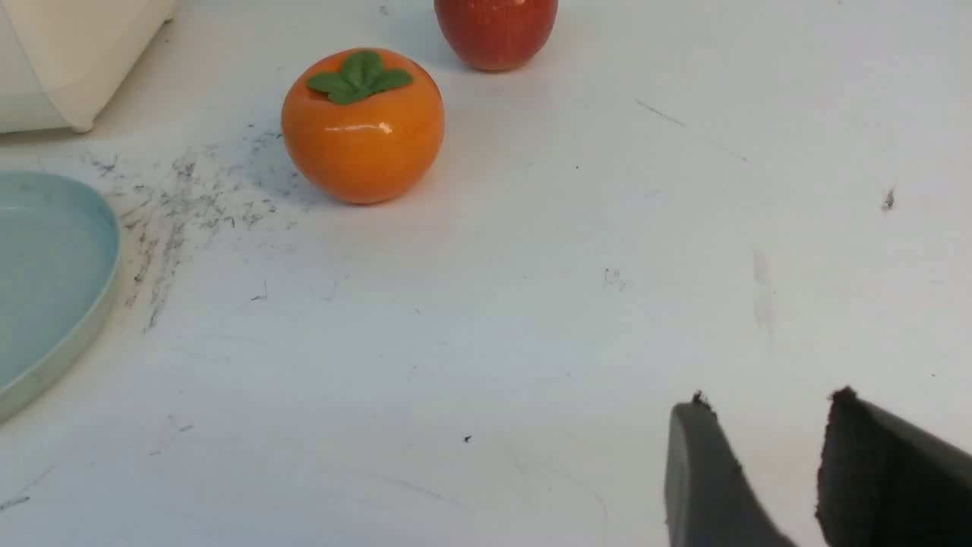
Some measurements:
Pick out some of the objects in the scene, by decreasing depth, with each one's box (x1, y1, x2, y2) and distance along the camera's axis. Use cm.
- white plastic container: [0, 0, 177, 133], 38.1 cm
- light blue plate: [0, 171, 120, 422], 34.8 cm
- orange persimmon: [282, 49, 444, 204], 32.7 cm

